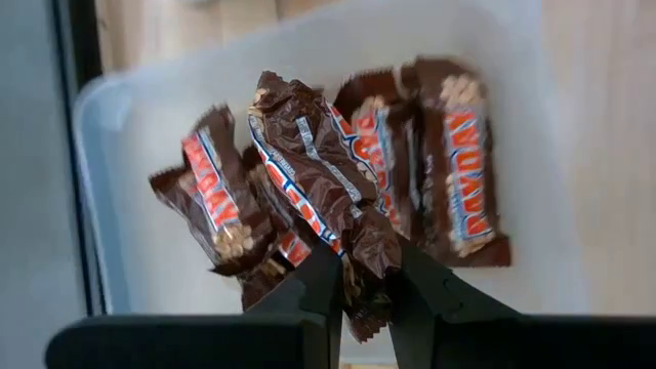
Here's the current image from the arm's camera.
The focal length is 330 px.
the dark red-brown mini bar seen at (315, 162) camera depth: 101 millimeters
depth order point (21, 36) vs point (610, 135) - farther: point (21, 36)
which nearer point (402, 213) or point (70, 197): point (402, 213)
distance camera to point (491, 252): 150 millimeters
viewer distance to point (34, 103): 235 millimeters
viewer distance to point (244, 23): 196 millimeters
